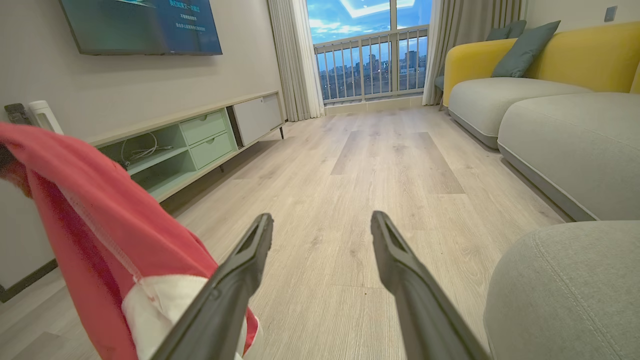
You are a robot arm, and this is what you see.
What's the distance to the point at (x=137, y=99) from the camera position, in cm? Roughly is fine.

152 cm.

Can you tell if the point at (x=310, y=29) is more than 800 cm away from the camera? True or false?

False.

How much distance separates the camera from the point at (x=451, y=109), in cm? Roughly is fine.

247 cm.

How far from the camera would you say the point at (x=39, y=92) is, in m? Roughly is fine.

1.06 m.

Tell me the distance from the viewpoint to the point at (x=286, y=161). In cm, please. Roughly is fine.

208 cm.

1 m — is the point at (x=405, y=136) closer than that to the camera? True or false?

False.

